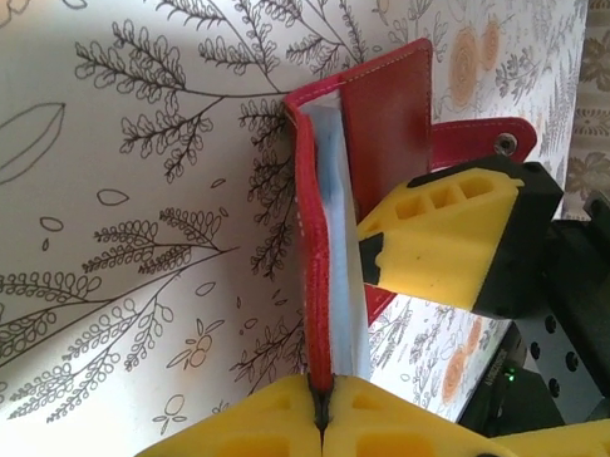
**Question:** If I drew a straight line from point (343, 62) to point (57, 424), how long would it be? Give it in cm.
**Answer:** 12.7 cm

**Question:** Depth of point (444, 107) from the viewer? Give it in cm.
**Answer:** 23.3 cm

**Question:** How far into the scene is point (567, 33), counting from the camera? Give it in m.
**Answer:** 0.429 m

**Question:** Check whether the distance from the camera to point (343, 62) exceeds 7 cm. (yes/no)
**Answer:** yes

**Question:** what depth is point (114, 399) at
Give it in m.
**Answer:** 0.111 m

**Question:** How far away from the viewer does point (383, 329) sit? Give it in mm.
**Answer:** 222 mm

